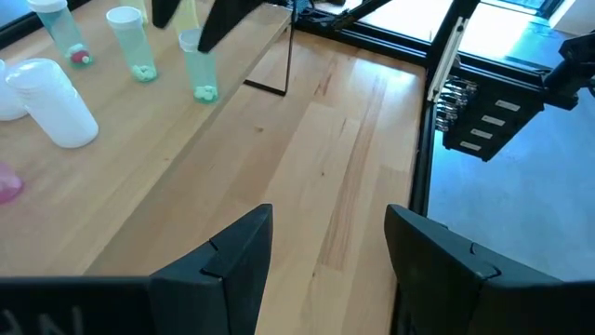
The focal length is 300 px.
[INFO] point 165,141 distance to camera: 9.9 inches
[INFO] point 509,25 to point 542,221 dist: 83.1 inches
[INFO] camera-nearest of point 234,313 and point 416,108: Point 234,313
[INFO] distance to point 544,27 minus distance to point 568,60: 86.1 inches
[INFO] point 542,221 or point 509,25 in front: Point 542,221
[INFO] direct distance point 234,313–point 165,141: 8.6 inches
